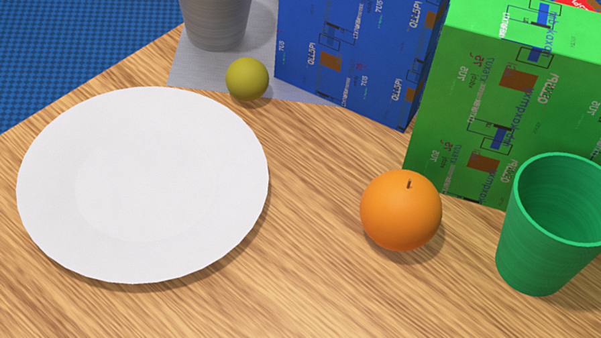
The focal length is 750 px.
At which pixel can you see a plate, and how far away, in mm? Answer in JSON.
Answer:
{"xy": [142, 184], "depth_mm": 670}

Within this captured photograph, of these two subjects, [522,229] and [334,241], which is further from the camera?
[334,241]

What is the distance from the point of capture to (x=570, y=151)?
0.607m

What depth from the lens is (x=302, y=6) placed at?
68.4 cm

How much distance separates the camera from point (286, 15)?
0.702 m

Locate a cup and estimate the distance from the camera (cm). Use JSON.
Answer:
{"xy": [559, 210], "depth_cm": 63.9}

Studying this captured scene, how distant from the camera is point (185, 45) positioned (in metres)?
0.791

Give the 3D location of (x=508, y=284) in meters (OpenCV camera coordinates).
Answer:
(0.176, 0.098, 0.638)

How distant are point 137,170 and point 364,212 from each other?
211 mm

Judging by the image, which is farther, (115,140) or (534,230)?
(115,140)

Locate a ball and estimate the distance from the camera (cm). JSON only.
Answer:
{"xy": [247, 79], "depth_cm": 71.5}

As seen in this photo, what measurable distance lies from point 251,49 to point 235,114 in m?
0.109

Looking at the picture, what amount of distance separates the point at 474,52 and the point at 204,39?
314 millimetres

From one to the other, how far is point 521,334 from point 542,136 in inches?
6.34

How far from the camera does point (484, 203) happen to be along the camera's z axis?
27.01 inches

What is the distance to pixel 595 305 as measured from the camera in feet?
2.077

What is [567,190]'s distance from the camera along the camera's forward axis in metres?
0.624

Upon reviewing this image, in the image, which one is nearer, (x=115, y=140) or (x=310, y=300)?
(x=310, y=300)

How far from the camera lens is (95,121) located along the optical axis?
70.3 cm

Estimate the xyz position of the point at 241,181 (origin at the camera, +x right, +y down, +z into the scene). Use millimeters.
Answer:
(-52, 11, 672)
